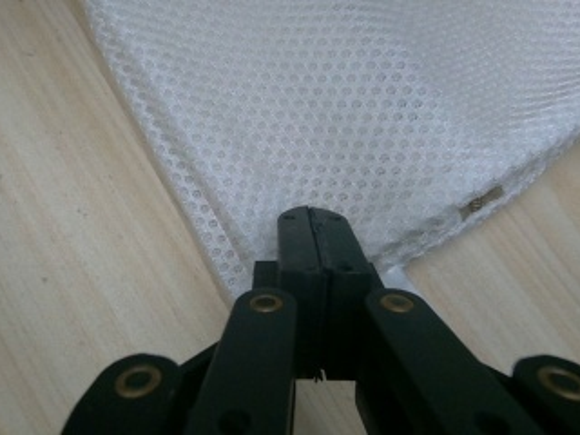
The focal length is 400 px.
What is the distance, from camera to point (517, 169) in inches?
4.85

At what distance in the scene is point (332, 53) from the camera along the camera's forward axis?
11.8 centimetres

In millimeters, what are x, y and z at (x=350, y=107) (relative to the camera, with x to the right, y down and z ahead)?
(17, -32, 114)

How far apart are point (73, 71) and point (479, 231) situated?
0.453ft

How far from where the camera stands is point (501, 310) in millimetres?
117

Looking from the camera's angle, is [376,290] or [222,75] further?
[222,75]

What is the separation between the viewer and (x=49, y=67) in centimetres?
12.4

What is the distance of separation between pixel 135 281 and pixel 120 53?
0.07 m

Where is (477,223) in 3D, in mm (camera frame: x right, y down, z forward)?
(57, 2, 122)

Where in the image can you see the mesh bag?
(361, 109)

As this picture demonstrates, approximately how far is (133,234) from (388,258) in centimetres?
7.3

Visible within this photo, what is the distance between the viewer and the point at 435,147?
114 millimetres

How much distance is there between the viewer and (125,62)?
12.3 centimetres

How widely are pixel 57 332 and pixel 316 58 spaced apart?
108 millimetres

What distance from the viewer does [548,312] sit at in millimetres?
118

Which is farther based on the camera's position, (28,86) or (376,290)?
(28,86)

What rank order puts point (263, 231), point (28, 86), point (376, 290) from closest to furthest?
point (376, 290) < point (263, 231) < point (28, 86)

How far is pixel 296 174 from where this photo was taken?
10.8 centimetres
